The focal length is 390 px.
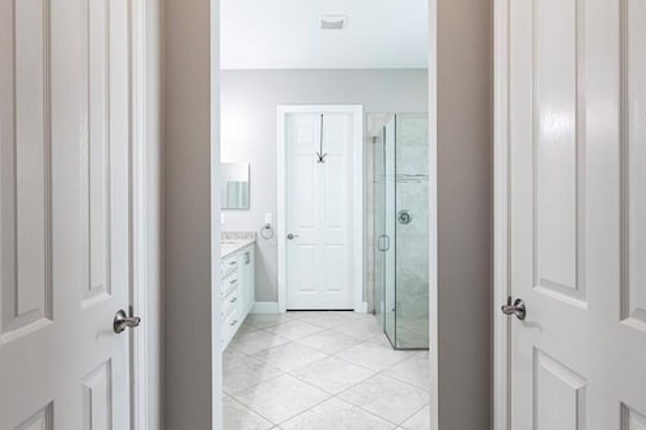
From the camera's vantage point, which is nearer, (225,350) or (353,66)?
(225,350)

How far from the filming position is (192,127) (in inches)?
57.3

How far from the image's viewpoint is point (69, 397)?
3.03ft

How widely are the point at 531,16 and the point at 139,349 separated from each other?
1598 millimetres

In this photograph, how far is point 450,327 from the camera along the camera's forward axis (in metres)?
1.45

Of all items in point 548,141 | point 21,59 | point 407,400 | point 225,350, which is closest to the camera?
point 21,59

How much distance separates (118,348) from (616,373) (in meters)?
1.28

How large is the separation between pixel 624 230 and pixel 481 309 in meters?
0.71

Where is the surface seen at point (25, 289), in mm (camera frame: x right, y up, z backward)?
(-593, -148, -773)

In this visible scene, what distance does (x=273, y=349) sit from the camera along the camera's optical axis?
10.8 ft

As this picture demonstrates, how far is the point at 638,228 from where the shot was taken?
0.78 meters

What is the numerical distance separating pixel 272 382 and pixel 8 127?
235 centimetres

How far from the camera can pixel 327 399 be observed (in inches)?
95.6

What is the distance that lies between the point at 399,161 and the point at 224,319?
1973 millimetres

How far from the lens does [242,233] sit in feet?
14.6

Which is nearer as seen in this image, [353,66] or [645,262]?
[645,262]

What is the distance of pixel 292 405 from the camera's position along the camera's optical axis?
92.4 inches

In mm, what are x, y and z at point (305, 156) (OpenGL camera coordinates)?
(-206, 682, -4512)

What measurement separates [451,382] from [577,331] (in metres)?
0.59

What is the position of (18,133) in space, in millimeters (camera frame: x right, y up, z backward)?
(-589, 157, -751)

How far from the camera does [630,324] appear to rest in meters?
0.81

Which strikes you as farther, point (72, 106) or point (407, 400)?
point (407, 400)

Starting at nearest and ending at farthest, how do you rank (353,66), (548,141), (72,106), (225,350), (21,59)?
(21,59), (72,106), (548,141), (225,350), (353,66)
